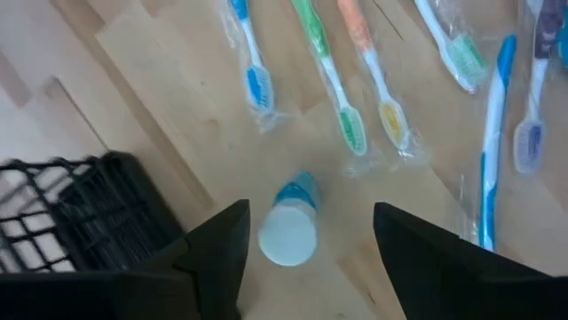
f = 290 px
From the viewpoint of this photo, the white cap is 105 mm away.
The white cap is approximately 21 mm in width.
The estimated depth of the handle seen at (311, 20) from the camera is 189 mm.
